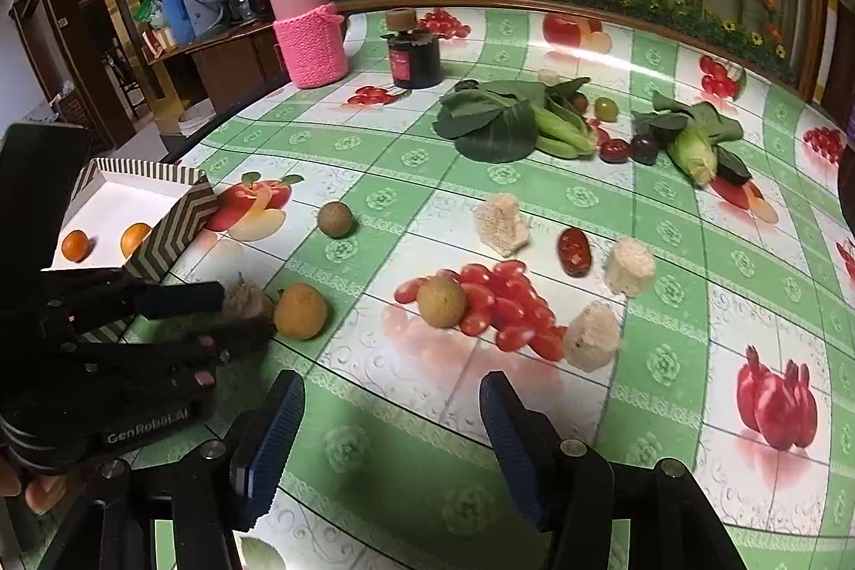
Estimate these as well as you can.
Q1. Measuring each object's horizontal distance from the right edge of the image, which is closer, the tan round fruit seen at x=441, y=299 or the red date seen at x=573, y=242?
A1. the red date

Q2. After a left-right flip of the image, is the kiwi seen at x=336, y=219 to the left or right of the red date?
A2. right

